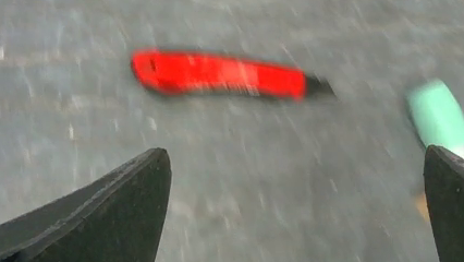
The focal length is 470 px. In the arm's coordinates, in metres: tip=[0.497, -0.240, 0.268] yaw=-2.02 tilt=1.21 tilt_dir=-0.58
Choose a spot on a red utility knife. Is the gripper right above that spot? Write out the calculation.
Red utility knife: pixel (173, 72)
Spot straight below the gripper: (192, 212)
Offset right in the image ≈ -0.025 m
Offset up in the image ≈ 0.105 m
Image right, in the arm's axes = (cos(yaw), sin(yaw)) = (cos(-2.02), sin(-2.02)) = (-0.434, -0.901)
Image up, in the arm's axes = (-sin(yaw), cos(yaw)) = (0.901, -0.434)
Move = offset right × image right + offset up × image up = -0.025 × (-0.434, -0.901) + 0.105 × (0.901, -0.434) = (0.105, -0.023) m
Target = tip + move = (0.497, -0.240) + (0.105, -0.023) = (0.602, -0.263) m
Distance to move = √(0.105² + (-0.023)²) = 0.107 m
Lined up (within 0.02 m)? 0.107 ≥ 0.02, so no
